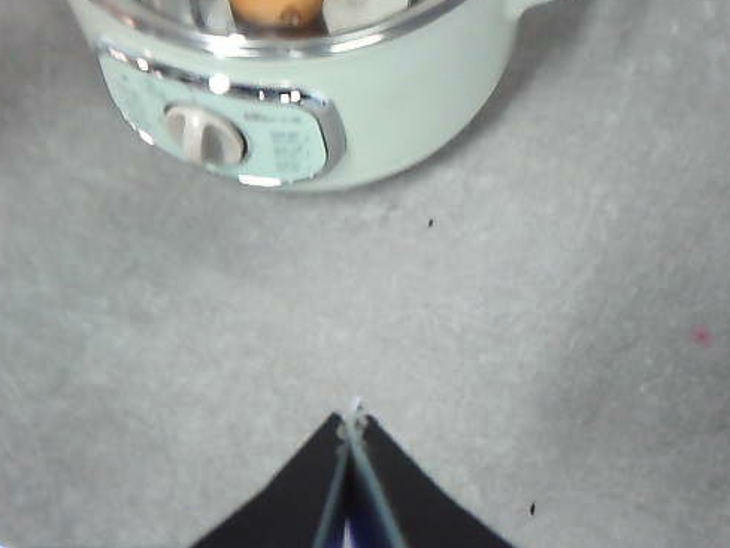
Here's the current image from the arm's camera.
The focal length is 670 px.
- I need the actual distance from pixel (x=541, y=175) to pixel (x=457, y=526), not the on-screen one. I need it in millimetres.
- It comes to 347 millimetres.
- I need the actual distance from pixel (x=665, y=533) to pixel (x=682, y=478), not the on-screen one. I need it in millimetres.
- It comes to 30 millimetres.
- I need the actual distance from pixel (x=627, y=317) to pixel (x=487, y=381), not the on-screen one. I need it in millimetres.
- It comes to 87 millimetres.
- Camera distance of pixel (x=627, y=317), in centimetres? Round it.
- Somewhere near 37 centimetres.
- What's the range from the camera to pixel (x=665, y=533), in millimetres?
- 334 millimetres, roughly.
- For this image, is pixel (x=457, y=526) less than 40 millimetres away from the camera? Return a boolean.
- False
